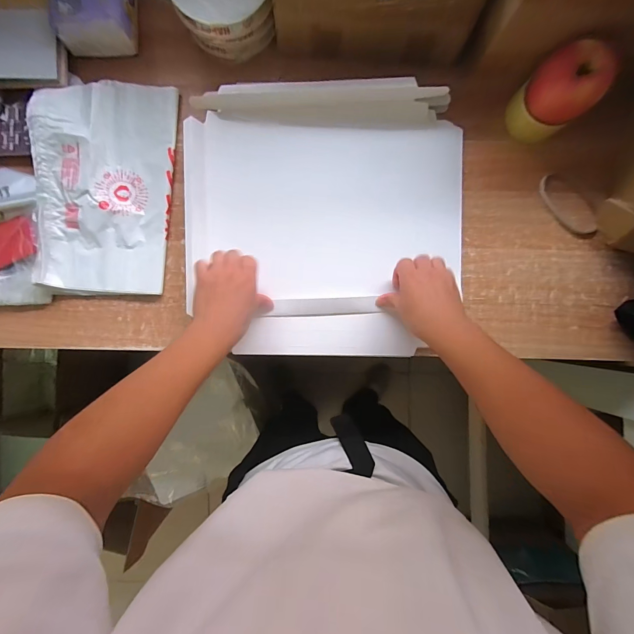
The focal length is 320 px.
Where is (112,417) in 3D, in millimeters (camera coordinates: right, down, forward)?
(-167, 81, 255)

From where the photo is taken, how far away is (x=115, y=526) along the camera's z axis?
80.2cm

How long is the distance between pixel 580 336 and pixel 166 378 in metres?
0.56

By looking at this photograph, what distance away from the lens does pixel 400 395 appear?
4.216 feet

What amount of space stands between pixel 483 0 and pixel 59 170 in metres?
0.59

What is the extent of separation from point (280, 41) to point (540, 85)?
13.51 inches

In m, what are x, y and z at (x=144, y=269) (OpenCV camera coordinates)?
(-0.256, -0.069, 0.468)

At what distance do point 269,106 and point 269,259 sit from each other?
8.58 inches

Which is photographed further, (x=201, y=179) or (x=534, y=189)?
(x=534, y=189)

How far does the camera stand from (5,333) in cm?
48.1

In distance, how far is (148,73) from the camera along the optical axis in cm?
47.6

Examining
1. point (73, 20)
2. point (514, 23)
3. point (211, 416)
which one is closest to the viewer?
point (514, 23)

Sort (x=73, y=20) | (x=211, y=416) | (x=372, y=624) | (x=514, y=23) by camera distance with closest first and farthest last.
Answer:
(x=372, y=624)
(x=514, y=23)
(x=73, y=20)
(x=211, y=416)

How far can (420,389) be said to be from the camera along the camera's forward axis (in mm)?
1257

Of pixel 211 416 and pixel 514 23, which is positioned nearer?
pixel 514 23

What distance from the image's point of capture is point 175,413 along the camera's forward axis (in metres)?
0.31

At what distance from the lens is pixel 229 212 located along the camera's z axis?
465 mm

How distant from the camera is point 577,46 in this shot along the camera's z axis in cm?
38.8

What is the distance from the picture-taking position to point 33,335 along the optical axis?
1.543 feet

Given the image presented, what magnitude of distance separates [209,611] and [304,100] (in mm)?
570

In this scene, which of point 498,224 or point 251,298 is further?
point 498,224

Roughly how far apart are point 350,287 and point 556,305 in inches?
11.93

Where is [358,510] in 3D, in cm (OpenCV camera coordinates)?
(3.7, 17.6, 29.2)
